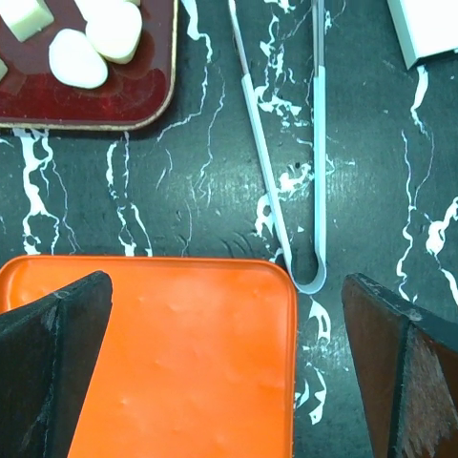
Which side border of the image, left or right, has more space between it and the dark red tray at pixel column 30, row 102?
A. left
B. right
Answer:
B
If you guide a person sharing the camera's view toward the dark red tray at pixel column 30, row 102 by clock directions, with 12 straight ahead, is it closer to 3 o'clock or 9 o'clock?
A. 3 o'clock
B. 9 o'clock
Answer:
B
